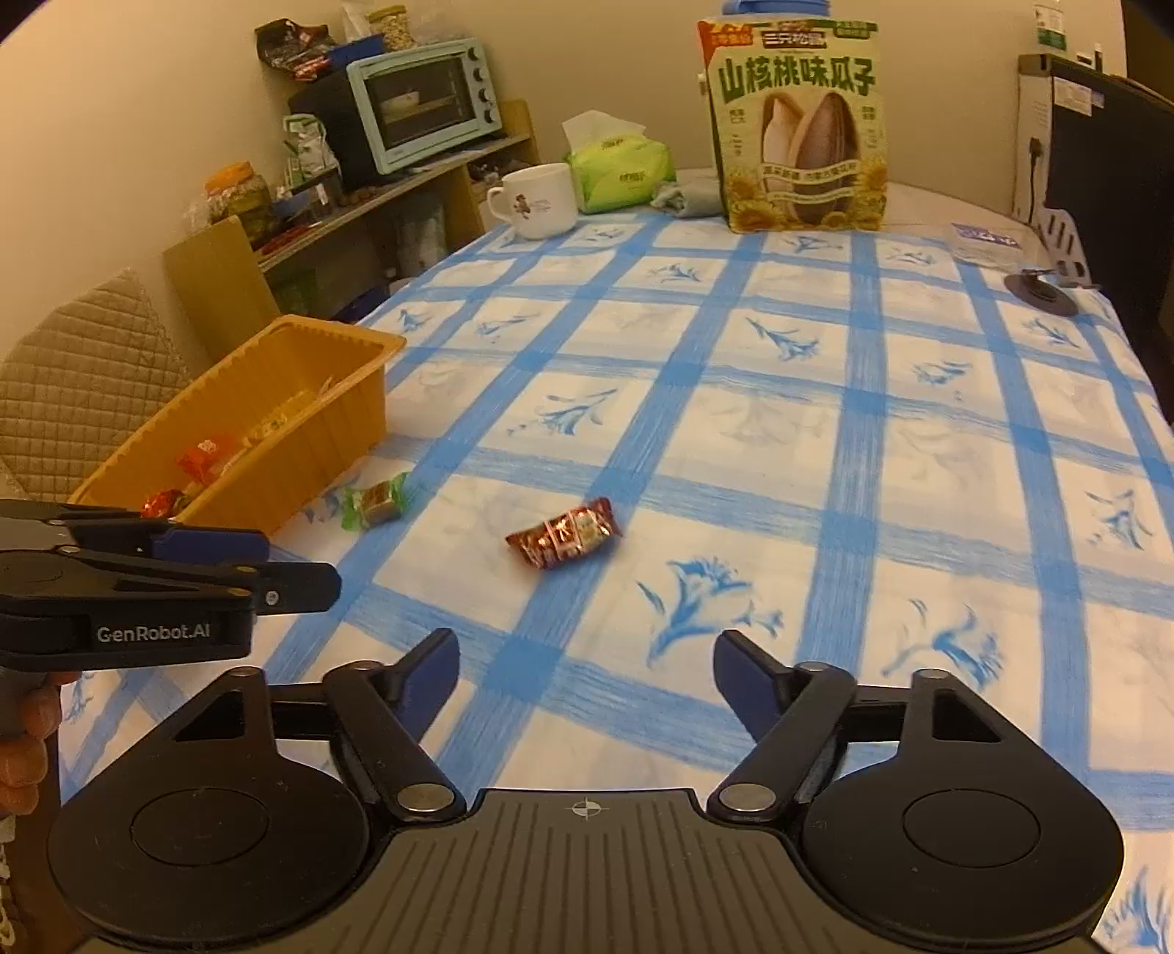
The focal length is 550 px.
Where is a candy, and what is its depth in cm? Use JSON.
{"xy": [585, 528], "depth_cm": 25.4}
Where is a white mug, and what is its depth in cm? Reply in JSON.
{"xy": [540, 194], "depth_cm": 56.8}
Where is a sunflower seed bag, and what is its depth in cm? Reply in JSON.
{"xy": [797, 111], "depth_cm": 41.9}
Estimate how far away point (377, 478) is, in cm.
33.5
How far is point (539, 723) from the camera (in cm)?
20.6
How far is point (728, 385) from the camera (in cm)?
33.7
